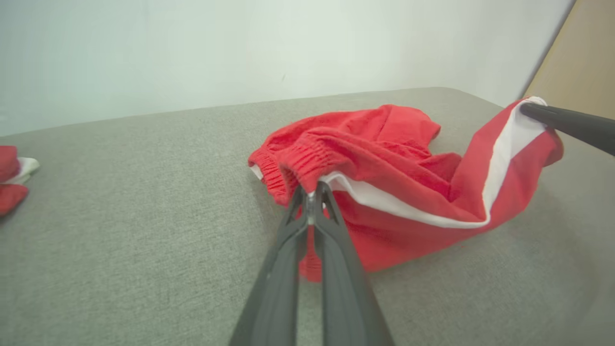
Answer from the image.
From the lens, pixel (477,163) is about 0.202 m away.
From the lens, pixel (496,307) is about 0.186 m away.
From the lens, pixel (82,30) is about 0.390 m away.
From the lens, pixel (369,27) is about 0.610 m away.
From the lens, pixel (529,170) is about 0.213 m away.
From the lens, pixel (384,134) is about 0.300 m away.
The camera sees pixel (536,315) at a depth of 0.185 m.
